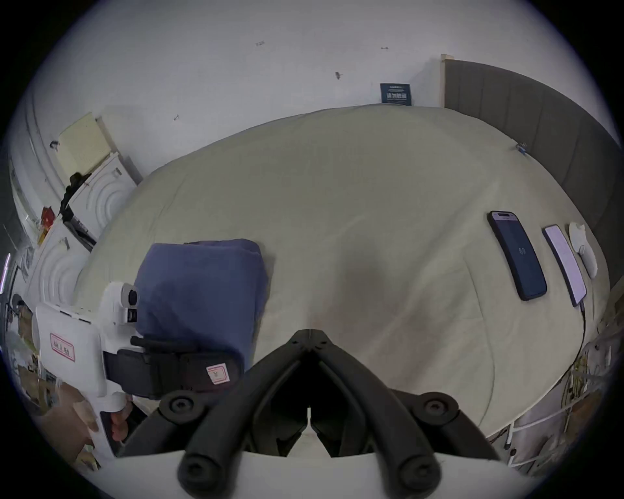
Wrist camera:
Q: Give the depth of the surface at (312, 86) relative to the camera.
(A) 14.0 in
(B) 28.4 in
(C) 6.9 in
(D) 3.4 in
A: (B)
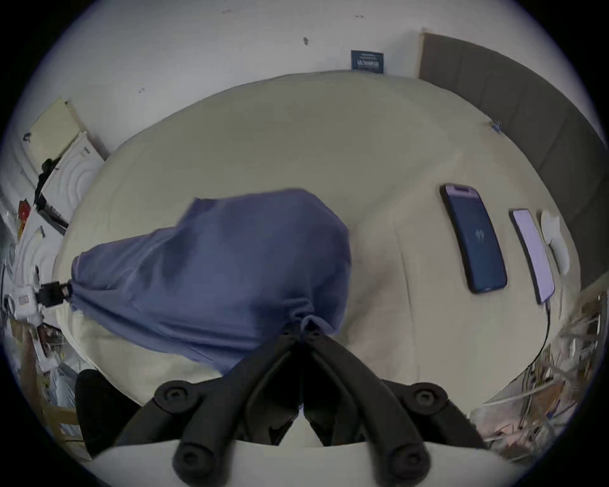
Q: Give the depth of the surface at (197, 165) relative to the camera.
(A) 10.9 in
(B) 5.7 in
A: (A)
